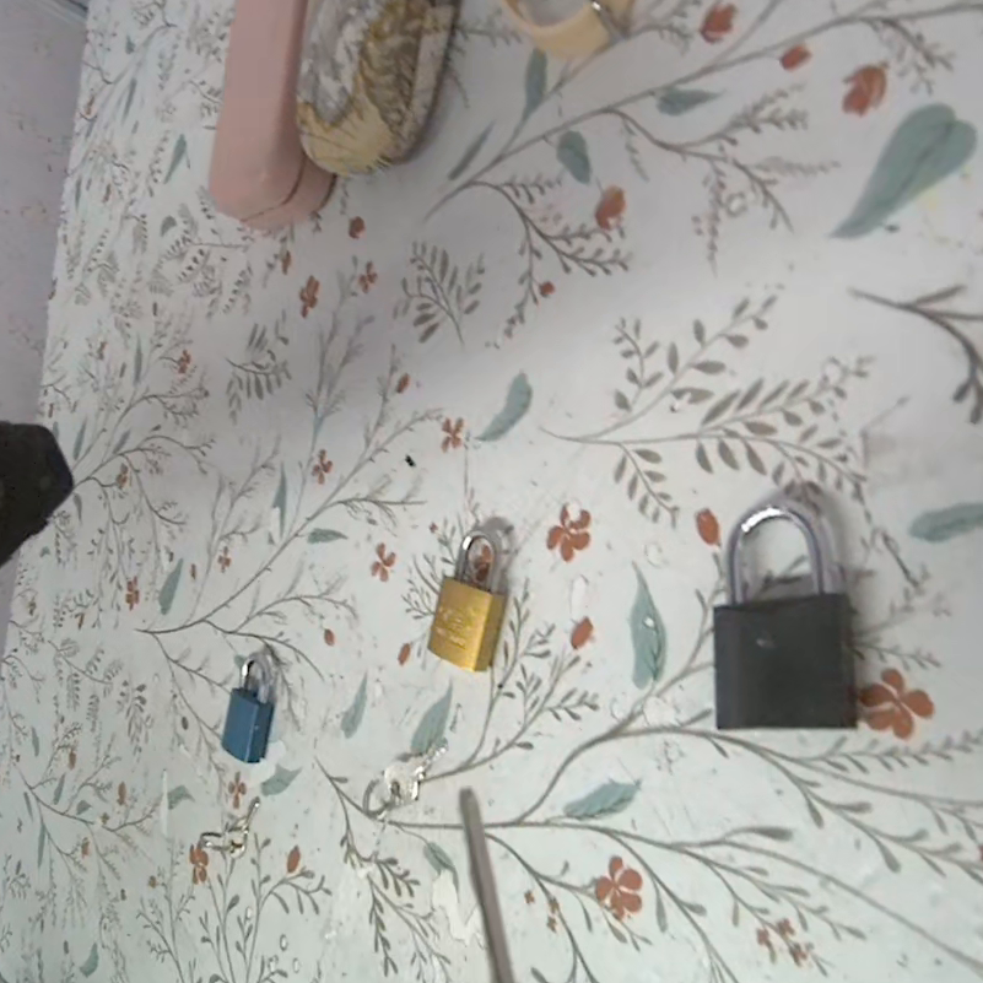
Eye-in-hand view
**Would a rightward swipe starting at the blue padlock at (253, 698), as seen by the camera, head toward the brass padlock at (465, 626)?**
yes

**Would pulling the black padlock at (784, 652) to the left bring it closer to the centre of the photo?**
yes

**Rotate the picture 270 degrees clockwise. Does the brass padlock at (465, 626) end up below or above the blue padlock at (253, 698)?**
above

**Which of the blue padlock at (253, 698) or the black padlock at (784, 652) could a straight wire from the camera reach using the shorter length?**
the black padlock

**If the two objects were actually the same size, which would look smaller in the image, the black padlock at (784, 652) or the blue padlock at (253, 698)?**
the blue padlock

